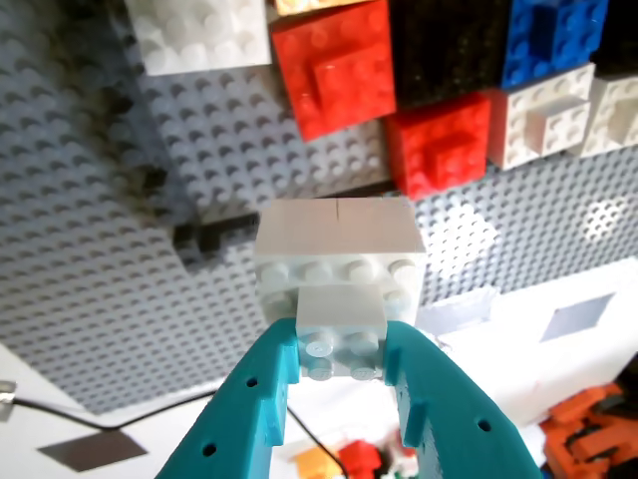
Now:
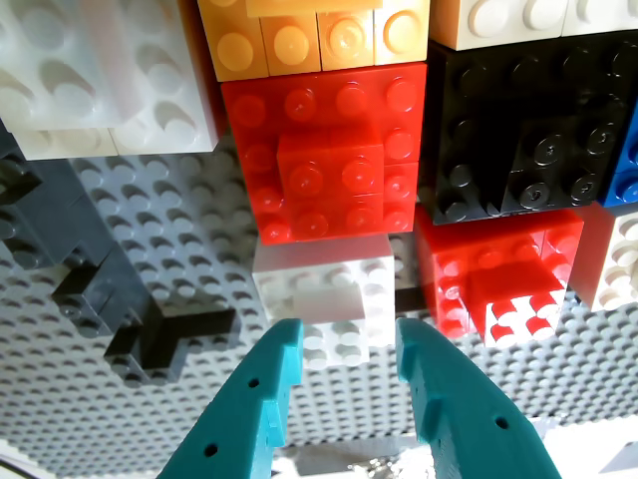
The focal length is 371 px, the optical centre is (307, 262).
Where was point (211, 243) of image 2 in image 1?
[244, 154]
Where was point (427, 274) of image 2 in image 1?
[398, 157]
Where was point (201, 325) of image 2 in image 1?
[237, 224]
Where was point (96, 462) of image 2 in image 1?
[136, 383]
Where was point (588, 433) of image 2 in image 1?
[524, 301]
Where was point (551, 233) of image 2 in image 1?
[472, 110]
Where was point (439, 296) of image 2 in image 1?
[407, 165]
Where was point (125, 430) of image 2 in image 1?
[164, 344]
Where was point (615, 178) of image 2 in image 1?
[505, 67]
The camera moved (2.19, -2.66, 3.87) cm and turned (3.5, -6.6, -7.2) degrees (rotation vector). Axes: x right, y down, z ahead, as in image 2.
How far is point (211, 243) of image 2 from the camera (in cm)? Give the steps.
Same point in image 1: (244, 154)
Lens distortion: small
With the camera's turn undone = (244, 154) rotated by (-3.5, 6.6, 7.2) degrees = (300, 175)
Shift in x = 300 - 211 = 89 px
Pixels from centre = 300 - 307 = -7 px
Depth = (focal length * move right - pixels from centre * move ahead) / shift = (371 * 2.19 - (-7) * 3.87) / 89 = (812.49 - (-27.09)) / 89 = 839.58 / 89 = 9.4 cm
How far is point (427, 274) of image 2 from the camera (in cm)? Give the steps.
Same point in image 1: (398, 157)
Lens distortion: small
With the camera's turn undone = (398, 157) rotated by (-3.5, 6.6, 7.2) degrees = (455, 193)
Shift in y = 193 - 274 = -81 px
Pixels from centre = 193 - 262 = -69 px
Depth = (focal length * move down - pixels from centre * move ahead) / shift = (371 * (-2.66) - (-69) * 3.87) / (-81) = (-986.86 - (-267.03)) / (-81) = -719.83 / (-81) = 8.9 cm
